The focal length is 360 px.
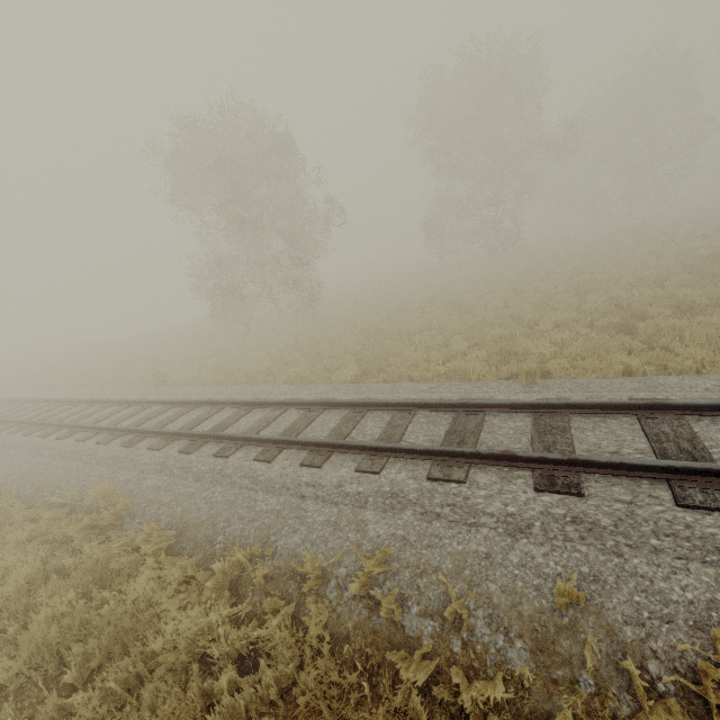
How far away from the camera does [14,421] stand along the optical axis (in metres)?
12.3

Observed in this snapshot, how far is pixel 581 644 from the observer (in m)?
3.12

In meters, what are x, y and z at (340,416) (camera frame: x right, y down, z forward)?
(-0.42, 1.21, 7.69)

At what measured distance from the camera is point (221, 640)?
13.1ft

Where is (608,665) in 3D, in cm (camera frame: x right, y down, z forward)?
(206, 254, 299)

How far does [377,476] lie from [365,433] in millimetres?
1356

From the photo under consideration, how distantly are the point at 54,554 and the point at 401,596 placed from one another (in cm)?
657

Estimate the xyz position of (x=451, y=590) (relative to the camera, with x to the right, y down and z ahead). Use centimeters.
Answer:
(94, 235, 367)

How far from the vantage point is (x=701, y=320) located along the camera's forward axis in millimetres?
9469

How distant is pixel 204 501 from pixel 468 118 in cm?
2928

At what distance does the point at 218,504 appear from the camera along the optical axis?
5.92 metres

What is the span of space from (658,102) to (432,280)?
27934 millimetres

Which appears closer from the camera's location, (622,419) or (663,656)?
(663,656)

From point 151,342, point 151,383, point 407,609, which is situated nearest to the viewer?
point 407,609

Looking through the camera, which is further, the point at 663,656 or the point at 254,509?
the point at 254,509

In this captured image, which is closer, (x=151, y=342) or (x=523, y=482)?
(x=523, y=482)

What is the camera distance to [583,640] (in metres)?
3.13

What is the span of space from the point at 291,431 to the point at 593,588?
17.8ft

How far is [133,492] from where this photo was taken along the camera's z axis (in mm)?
6871

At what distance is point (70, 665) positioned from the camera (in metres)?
4.26

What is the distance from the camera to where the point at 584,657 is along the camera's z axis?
3.06m

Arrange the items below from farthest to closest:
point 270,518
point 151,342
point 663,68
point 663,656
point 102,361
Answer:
point 663,68, point 151,342, point 102,361, point 270,518, point 663,656
